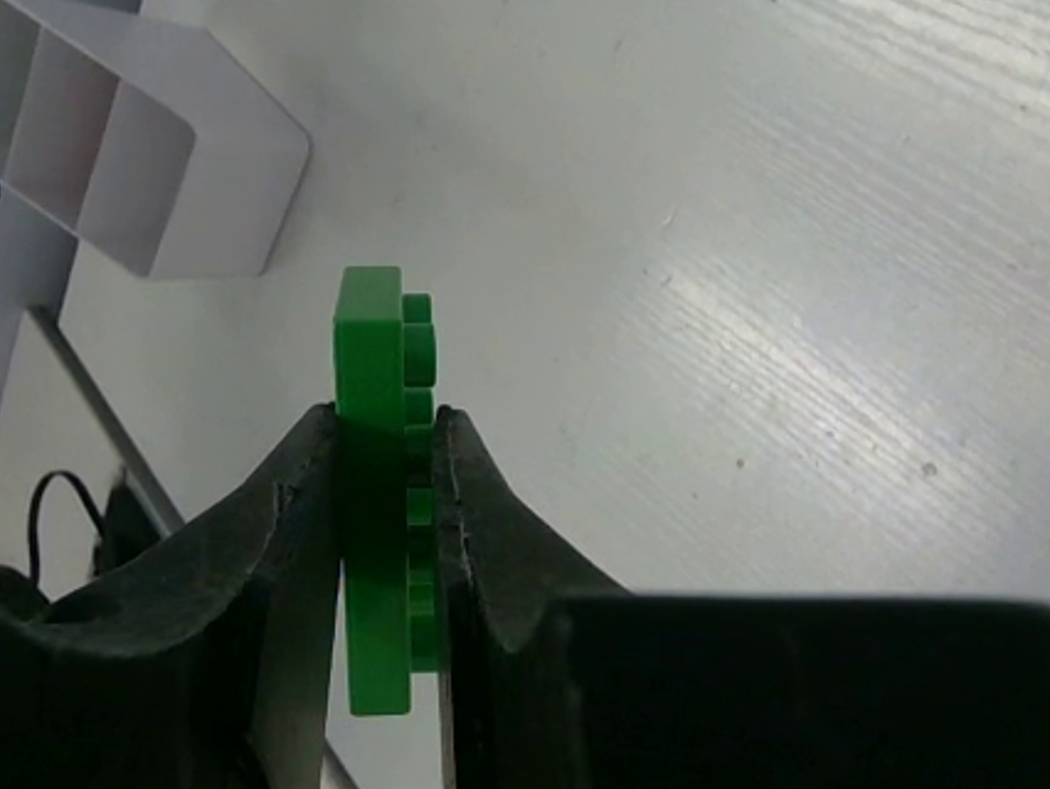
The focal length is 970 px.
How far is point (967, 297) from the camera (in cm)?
28.6
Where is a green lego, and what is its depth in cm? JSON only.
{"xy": [385, 346], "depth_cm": 13.2}
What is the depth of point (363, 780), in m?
0.497
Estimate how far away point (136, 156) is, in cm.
50.5
